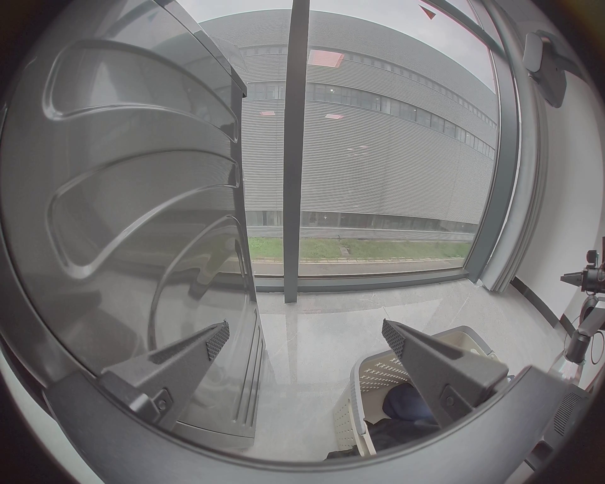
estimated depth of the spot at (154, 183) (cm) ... 9.7
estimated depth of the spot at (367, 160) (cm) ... 70.1
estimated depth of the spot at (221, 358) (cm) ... 20.5
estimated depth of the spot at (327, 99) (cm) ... 57.4
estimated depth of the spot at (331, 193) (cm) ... 76.5
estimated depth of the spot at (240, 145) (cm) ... 28.4
